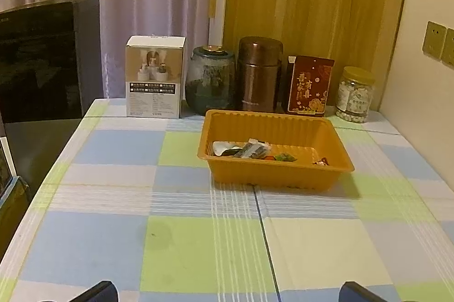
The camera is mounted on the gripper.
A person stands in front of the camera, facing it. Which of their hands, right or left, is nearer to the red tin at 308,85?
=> left
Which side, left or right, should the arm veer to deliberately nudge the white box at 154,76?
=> left
